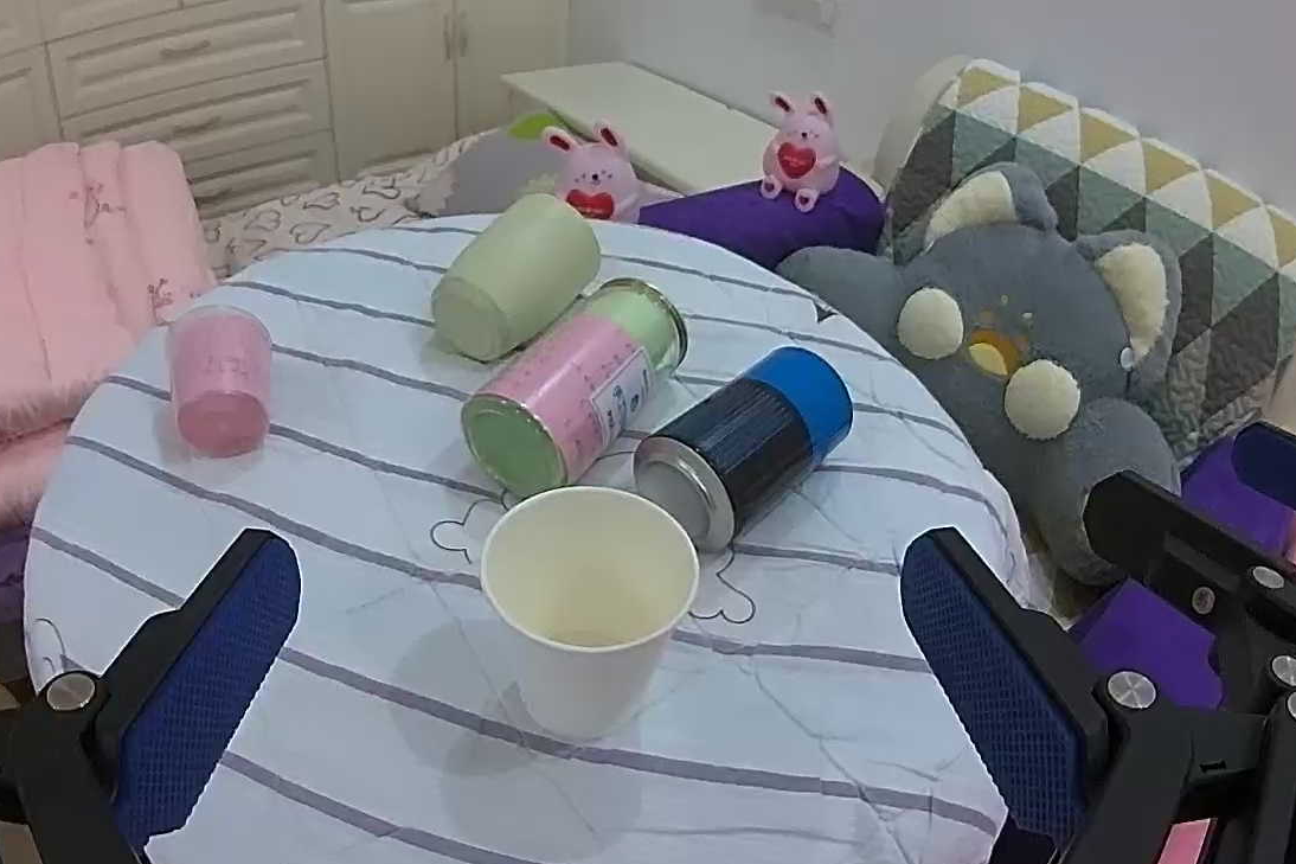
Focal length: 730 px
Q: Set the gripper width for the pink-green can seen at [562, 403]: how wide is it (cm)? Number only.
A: 6.4
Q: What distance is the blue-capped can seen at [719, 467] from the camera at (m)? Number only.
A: 0.321
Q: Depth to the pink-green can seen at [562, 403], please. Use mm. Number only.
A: 352
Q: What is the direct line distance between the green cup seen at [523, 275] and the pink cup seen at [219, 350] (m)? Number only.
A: 0.191
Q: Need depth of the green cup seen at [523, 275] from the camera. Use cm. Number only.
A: 45.6
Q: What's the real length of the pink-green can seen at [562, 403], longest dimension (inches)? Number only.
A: 5.6
